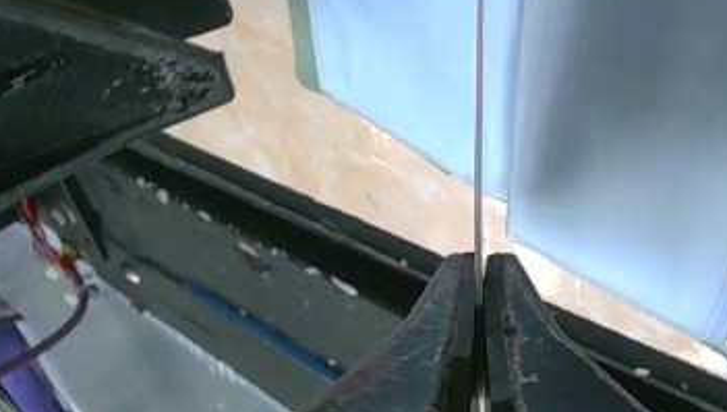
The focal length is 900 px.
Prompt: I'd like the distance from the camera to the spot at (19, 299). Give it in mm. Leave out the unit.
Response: 840

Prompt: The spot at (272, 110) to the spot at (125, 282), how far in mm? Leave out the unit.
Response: 270

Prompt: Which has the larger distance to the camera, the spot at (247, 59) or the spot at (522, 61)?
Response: spot at (247, 59)

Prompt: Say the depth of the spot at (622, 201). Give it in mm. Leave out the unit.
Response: 181

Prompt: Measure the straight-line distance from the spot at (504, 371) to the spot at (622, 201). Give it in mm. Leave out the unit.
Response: 97

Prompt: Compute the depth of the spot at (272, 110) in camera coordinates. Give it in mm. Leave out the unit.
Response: 301

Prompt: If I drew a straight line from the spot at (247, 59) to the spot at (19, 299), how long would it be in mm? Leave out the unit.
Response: 620

